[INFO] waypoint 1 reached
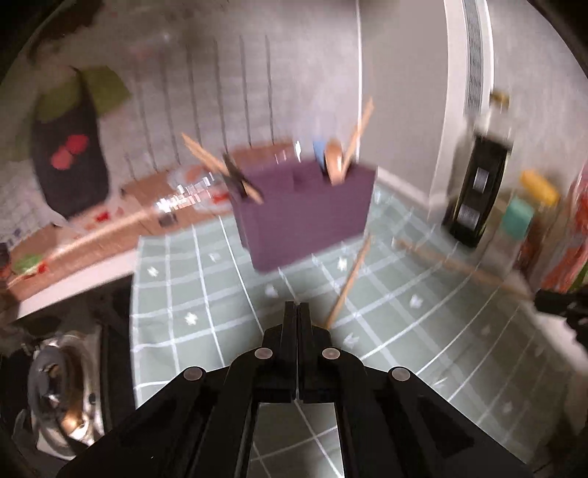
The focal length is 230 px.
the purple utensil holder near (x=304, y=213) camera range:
25.5 centimetres
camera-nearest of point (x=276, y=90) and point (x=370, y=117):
point (x=276, y=90)
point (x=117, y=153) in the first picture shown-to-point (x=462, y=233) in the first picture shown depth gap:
5.2 centimetres
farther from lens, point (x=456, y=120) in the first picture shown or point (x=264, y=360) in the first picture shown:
point (x=456, y=120) in the first picture shown
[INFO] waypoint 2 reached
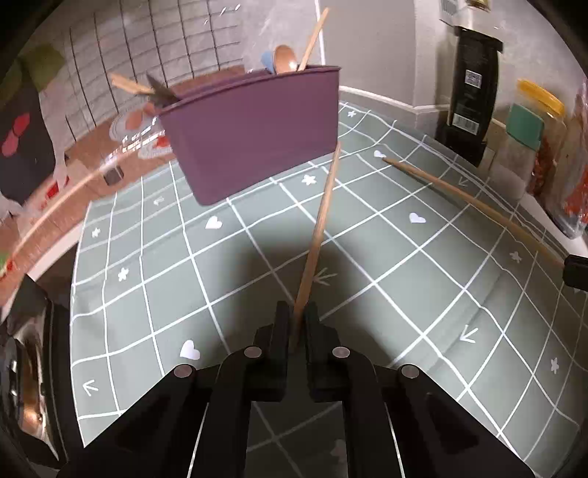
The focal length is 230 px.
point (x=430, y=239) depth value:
15.5 centimetres
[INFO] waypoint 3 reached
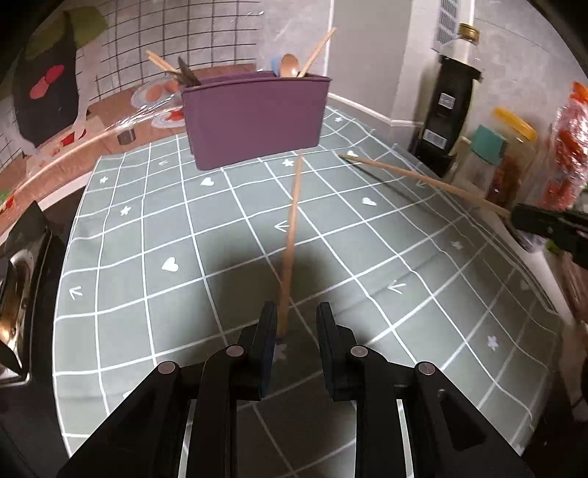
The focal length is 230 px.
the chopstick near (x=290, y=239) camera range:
18.2 centimetres
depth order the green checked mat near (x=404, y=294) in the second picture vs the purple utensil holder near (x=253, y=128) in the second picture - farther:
the purple utensil holder
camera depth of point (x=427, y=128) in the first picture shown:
26.5 centimetres
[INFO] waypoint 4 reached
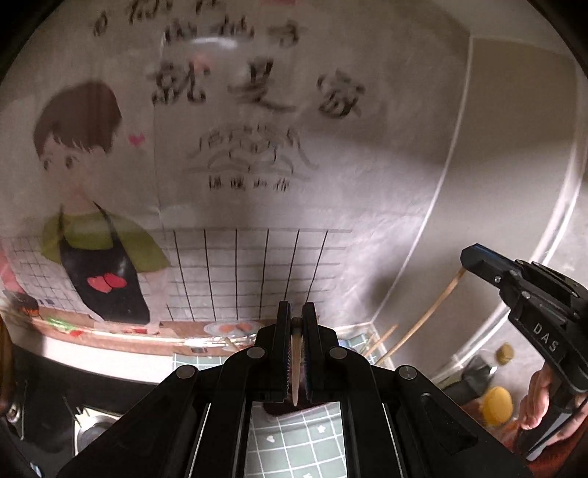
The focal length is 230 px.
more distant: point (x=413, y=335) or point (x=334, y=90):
point (x=413, y=335)
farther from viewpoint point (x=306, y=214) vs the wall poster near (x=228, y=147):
point (x=306, y=214)
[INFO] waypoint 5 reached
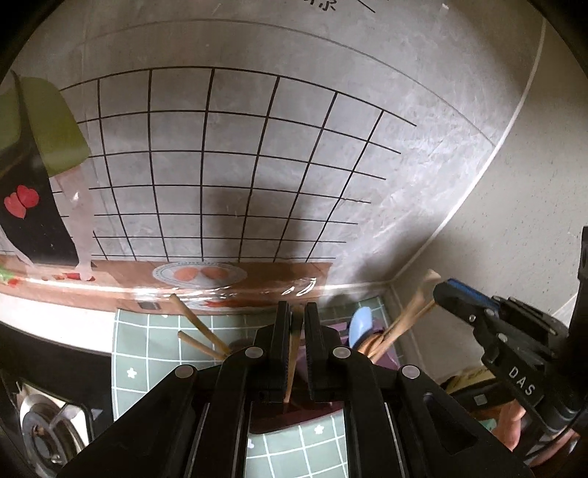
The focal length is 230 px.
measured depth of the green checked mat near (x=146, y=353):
23.9 centimetres
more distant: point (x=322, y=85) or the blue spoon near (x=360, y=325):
the blue spoon near (x=360, y=325)
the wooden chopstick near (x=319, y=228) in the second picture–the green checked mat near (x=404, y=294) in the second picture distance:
8.0 centimetres
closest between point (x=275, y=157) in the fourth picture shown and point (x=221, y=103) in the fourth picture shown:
point (x=221, y=103) in the fourth picture shown
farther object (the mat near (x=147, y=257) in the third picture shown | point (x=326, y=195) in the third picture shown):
point (x=326, y=195) in the third picture shown
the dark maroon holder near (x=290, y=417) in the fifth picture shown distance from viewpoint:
17.2 centimetres
